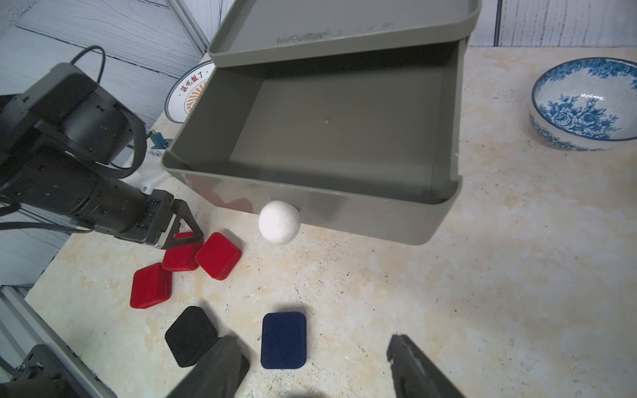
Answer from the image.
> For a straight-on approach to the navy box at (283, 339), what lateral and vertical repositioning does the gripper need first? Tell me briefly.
Shift 3.9 centimeters left and 15.7 centimeters down.
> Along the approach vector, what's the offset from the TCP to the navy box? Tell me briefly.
Around 11.1 centimeters forward.
